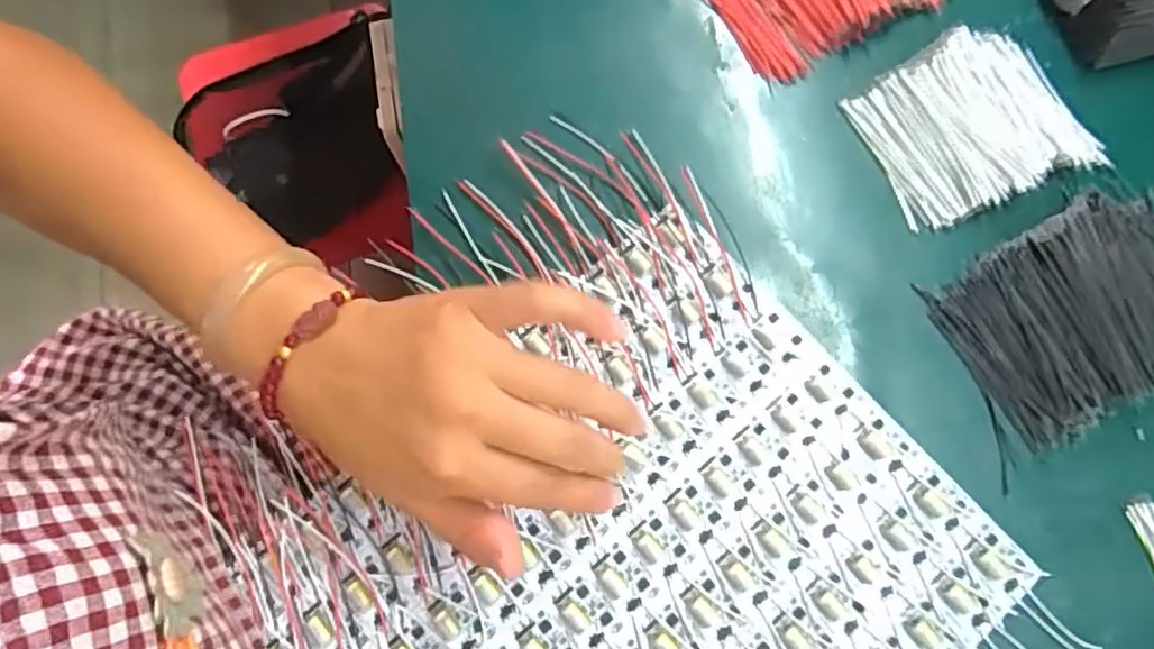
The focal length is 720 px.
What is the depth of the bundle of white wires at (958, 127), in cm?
38.1
